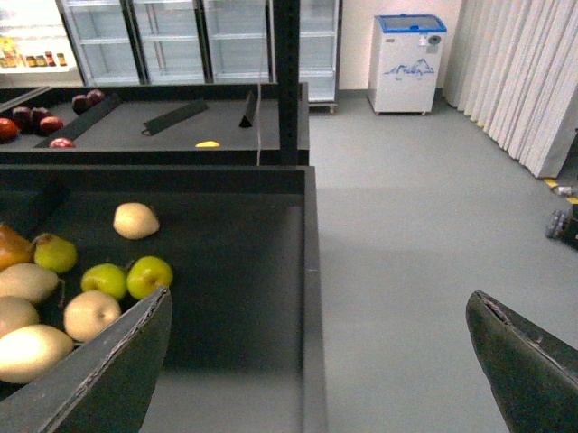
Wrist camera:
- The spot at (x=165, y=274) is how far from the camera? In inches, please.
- 24.4 inches.
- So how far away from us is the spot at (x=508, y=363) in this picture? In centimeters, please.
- 8.3 centimeters.
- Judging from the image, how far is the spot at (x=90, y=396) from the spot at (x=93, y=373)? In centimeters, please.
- 0.4 centimeters.
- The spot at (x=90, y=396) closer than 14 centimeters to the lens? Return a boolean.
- True
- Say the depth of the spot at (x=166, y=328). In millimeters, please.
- 94 millimeters.
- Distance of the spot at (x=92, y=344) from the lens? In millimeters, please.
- 74 millimeters.
